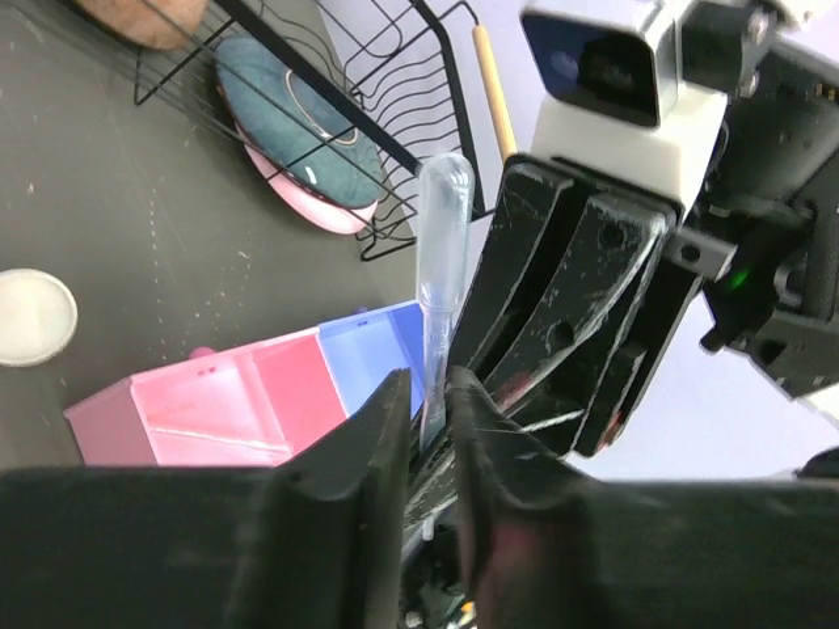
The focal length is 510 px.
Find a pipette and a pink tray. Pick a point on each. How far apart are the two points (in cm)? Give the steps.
Pipette: pixel (447, 177), depth ≈ 10.4 cm
Pink tray: pixel (252, 405), depth ≈ 40.0 cm
Offset in the image plane ≈ 17.2 cm
Depth offset = 40.0 - 10.4 = 29.6 cm
Distance = √(offset in the image plane² + depth offset²) = √(17.2² + 29.6²) = 34.2 cm
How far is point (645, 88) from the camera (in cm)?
14.1
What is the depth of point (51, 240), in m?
0.319
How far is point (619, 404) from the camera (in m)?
0.181
